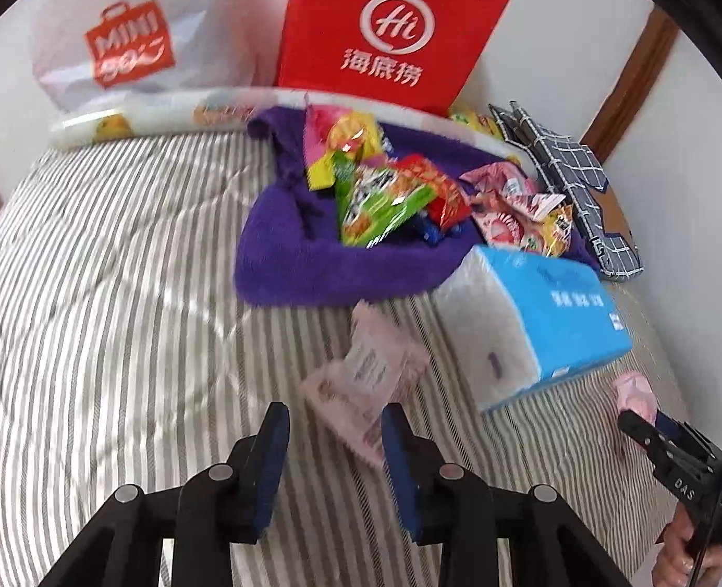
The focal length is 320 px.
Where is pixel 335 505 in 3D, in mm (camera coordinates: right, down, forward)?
(-10, 94, 120)

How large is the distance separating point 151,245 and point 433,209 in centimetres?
19.9

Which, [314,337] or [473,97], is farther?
[473,97]

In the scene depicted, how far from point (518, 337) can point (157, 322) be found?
7.51 inches

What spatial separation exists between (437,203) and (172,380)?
8.08 inches

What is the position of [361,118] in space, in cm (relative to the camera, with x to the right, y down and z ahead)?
(0.3, -14.2, 23.3)

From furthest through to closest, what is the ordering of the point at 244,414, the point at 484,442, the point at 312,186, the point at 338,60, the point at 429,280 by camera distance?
the point at 338,60
the point at 312,186
the point at 429,280
the point at 484,442
the point at 244,414

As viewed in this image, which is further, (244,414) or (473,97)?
(473,97)

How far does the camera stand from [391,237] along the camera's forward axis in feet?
0.754

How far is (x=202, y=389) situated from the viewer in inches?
5.33

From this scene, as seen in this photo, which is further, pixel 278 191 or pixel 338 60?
pixel 338 60

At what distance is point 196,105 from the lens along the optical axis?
24.1cm

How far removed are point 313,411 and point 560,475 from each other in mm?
174

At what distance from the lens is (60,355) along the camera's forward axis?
0.114 metres

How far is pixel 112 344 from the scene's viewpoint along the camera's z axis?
0.428 ft

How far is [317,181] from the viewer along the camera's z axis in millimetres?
225

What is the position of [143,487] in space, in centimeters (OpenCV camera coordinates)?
(-9.5, 8.2, 9.6)

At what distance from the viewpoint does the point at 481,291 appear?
17.4 centimetres

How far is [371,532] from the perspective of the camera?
116mm

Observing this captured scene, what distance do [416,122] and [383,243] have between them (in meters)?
0.203

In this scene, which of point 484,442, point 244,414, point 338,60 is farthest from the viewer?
point 338,60

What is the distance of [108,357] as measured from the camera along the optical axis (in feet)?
0.412

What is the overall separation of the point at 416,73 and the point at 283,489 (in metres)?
0.427
